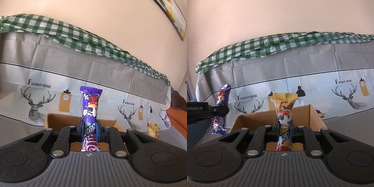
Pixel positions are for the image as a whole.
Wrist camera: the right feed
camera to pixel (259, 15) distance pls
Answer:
66.6 centimetres
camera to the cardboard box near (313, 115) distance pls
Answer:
35.6 centimetres
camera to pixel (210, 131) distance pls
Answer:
49.6 centimetres
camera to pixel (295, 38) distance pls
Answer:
60.1 centimetres
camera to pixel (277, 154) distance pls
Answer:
5.5 centimetres
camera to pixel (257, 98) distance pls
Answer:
64.9 centimetres
